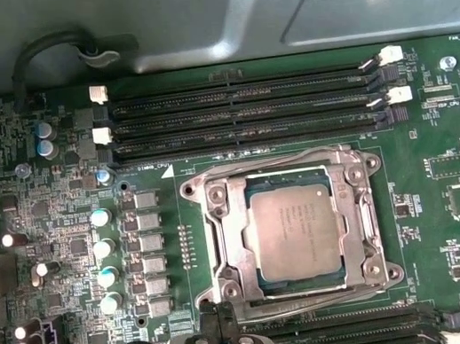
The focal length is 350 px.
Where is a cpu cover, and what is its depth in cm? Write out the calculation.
Position in the image: (293, 228)
Endpoints: (209, 249), (376, 218)
Size in the image = √((376 - 209)² + (249 - 218)²) = 170 px
True size ≈ 8.3 cm
Distance from the camera = focal length × true size / size in the image = 350 × 8.3 / 170 = 17.1 cm
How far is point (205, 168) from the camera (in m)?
0.18
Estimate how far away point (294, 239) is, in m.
0.17
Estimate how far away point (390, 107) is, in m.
0.17
